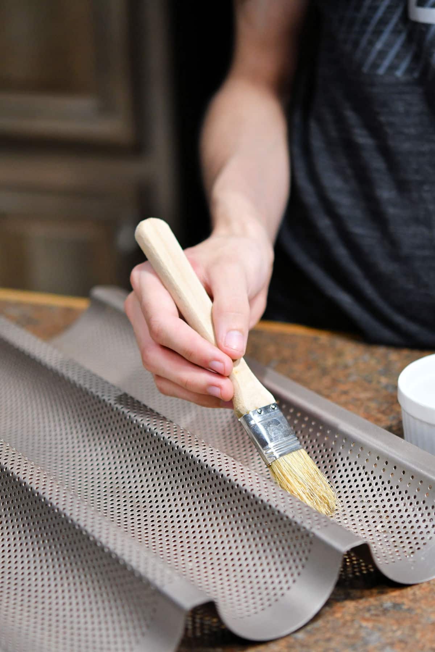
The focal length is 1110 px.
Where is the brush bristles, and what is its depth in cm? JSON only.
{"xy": [305, 481], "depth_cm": 57.4}
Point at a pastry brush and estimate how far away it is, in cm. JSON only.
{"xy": [242, 377], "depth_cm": 60.5}
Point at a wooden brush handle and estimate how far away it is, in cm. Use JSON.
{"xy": [195, 305], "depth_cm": 62.5}
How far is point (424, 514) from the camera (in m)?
0.564
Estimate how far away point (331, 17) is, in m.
0.757
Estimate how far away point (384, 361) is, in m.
0.758
